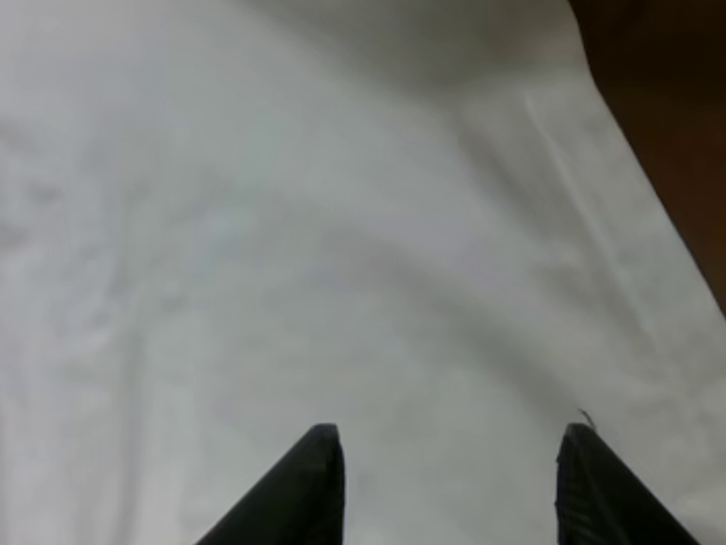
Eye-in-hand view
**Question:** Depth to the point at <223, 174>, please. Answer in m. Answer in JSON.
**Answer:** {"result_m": 0.212}

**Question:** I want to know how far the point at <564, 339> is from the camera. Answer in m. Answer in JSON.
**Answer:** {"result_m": 0.187}

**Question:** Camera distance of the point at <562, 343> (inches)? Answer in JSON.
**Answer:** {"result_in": 7.4}

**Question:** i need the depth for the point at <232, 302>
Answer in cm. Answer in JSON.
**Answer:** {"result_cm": 22.1}

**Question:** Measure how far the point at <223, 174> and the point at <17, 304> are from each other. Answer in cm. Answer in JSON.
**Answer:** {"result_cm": 9.2}

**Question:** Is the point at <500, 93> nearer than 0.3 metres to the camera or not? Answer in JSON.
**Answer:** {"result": true}

